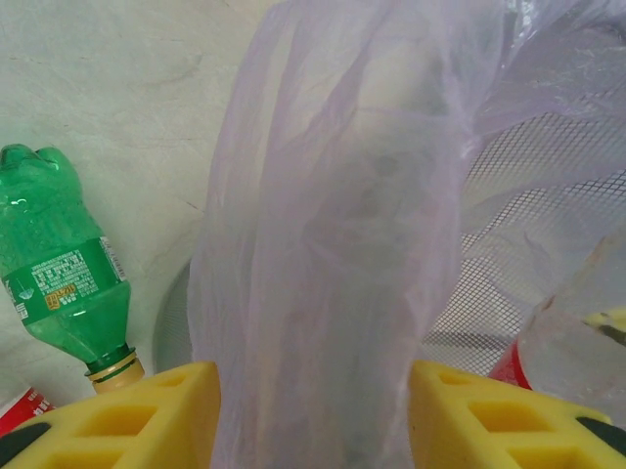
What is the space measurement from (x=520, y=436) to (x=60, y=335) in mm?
245

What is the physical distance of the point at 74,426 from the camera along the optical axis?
0.06 metres

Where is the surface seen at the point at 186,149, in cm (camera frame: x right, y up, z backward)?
(-10.3, 7.3, -32.7)

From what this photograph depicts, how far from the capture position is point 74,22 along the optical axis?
0.29 metres

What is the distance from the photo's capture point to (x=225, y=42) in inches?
14.23

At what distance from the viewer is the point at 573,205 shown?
0.21 metres

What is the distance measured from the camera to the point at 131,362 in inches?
9.77

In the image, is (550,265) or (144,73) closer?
(550,265)

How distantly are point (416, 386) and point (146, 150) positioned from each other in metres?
0.29

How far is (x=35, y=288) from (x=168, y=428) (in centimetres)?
20.1

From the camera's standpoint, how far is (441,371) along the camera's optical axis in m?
0.08

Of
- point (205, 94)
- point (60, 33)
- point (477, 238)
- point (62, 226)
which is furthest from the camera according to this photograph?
point (205, 94)

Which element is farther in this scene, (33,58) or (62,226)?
(33,58)

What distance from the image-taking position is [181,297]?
308 millimetres

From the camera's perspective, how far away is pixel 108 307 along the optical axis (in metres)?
0.24

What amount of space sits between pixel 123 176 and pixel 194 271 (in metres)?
0.09

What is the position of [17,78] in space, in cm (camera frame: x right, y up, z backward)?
(-20.6, 11.2, -27.0)
